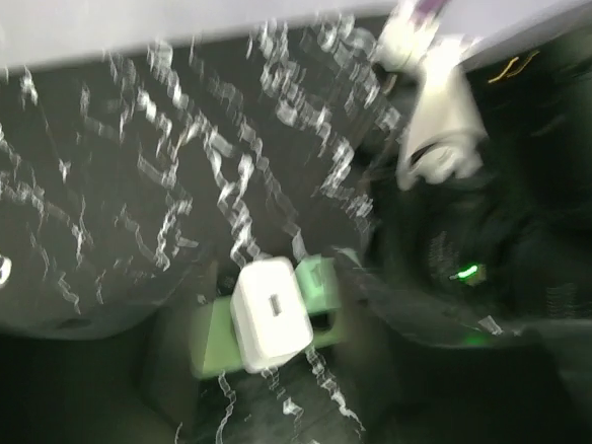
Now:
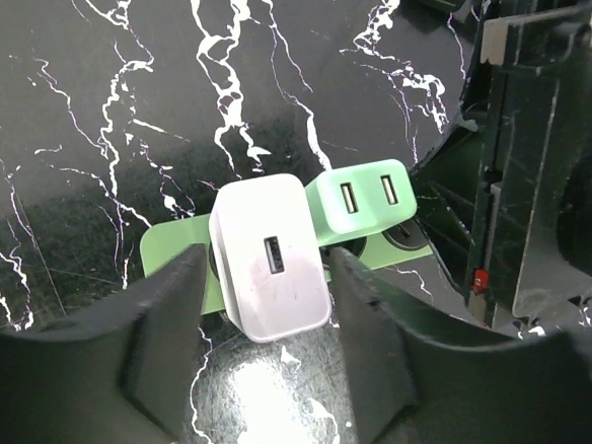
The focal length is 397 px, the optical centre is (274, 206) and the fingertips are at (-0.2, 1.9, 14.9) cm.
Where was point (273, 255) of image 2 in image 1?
[274, 307]
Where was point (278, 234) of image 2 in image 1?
[277, 292]
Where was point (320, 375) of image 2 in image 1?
[315, 425]
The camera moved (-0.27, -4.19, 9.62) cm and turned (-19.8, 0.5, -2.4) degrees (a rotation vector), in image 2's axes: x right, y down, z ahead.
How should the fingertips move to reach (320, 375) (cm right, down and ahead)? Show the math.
In image 1: (315, 425)
Lens distortion: small
Corrected for the turn = (315, 425) rotated by (19.8, -0.5, 2.4) degrees = (302, 271)
Parallax in y = 271 − 375 = -104 px
Pixels from centre = 271 − 206 = 65 px
Depth = (focal length × move down − pixels from centre × move ahead) ÷ parallax = (397 × (-4.19) − 65 × 9.62) ÷ (-104) = (-1663.43 − 625.3) ÷ (-104) = -2288.73 ÷ (-104) = 22.0 cm
Right of the camera = (x − centre x) × depth ÷ focal length = (320 − 274) × 22.0 ÷ 397 = 2.5 cm
Down from the camera = (y − centre y) × depth ÷ focal length = (375 − 206) × 22.0 ÷ 397 = 9.4 cm
From the fingertips = (right, down, depth) − fingertips = (2.5, 9.4, 22.0) − (-0.2, 1.9, 14.9) = (2.7, 7.5, 7.1) cm
Would closing now pinch that exact spot? no
